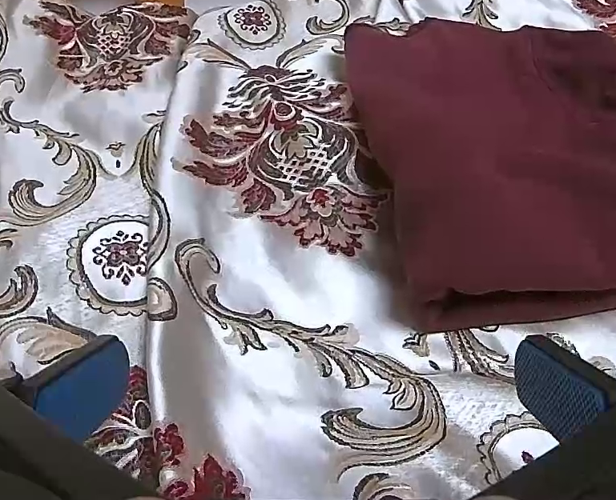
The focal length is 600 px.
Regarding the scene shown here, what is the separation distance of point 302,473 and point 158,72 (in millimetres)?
360

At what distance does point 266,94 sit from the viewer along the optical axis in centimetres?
43.9

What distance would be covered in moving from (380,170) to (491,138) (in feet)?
0.257

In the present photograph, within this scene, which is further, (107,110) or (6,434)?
(107,110)

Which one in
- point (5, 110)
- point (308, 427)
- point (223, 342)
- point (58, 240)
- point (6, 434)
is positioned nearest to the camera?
point (6, 434)

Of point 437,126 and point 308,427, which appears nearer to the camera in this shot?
point 308,427

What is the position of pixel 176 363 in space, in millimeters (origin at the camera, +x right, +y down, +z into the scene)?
(-62, 54, 277)

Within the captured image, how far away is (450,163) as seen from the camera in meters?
0.374

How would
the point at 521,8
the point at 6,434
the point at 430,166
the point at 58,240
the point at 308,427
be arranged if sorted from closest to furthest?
the point at 6,434
the point at 308,427
the point at 58,240
the point at 430,166
the point at 521,8

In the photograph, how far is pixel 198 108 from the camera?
1.401 ft

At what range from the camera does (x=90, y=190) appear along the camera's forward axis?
1.240ft

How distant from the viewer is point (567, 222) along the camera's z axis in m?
0.329

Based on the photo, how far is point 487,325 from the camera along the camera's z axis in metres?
0.313

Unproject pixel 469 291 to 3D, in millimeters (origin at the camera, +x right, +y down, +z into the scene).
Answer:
(87, 23, 317)

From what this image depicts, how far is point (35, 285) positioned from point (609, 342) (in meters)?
0.322

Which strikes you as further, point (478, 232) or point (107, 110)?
point (107, 110)

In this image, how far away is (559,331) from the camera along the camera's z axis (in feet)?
1.022

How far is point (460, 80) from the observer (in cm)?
42.9

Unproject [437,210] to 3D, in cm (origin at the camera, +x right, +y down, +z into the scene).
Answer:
(7.8, -2.4, 35.5)

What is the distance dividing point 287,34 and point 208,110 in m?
0.147

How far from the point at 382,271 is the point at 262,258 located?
0.234 ft

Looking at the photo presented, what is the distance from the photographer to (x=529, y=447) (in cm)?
25.5

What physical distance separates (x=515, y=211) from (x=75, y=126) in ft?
1.054
